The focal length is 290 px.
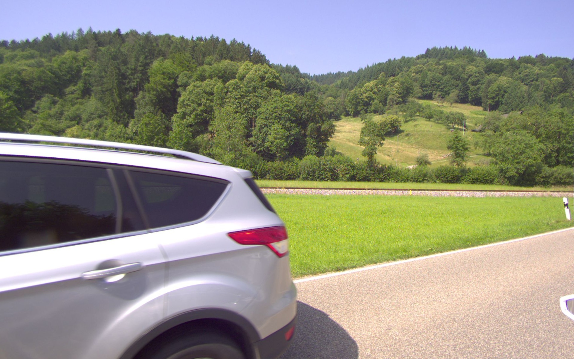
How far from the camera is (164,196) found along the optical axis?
5.43 feet

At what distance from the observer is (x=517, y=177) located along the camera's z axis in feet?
219

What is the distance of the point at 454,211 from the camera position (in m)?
17.5

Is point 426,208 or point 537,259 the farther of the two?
point 426,208

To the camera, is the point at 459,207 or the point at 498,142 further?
the point at 498,142

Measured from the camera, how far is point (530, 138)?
6361 cm

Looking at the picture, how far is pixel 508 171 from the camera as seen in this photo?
208 ft

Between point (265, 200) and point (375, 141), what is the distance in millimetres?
70933

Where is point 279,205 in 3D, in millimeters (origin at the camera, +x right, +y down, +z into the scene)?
(-68, 163, 2040)

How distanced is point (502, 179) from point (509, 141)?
8853 millimetres

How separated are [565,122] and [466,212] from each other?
8076cm

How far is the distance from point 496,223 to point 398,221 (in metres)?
3.94

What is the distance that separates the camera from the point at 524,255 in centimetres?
634

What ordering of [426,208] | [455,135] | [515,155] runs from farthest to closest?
[455,135], [515,155], [426,208]

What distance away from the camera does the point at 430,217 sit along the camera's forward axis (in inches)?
595

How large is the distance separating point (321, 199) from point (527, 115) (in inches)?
3464

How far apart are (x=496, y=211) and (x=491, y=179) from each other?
197ft

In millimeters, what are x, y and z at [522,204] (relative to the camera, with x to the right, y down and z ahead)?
(17929, 1694, 22644)

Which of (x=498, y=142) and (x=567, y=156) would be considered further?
(x=567, y=156)

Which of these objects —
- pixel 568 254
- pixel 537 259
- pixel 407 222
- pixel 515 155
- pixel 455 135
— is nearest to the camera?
pixel 537 259

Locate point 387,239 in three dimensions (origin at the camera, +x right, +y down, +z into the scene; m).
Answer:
(3.07, 1.74, 9.18)

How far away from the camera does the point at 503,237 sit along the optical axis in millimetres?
8578

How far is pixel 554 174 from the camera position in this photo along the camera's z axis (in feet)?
207
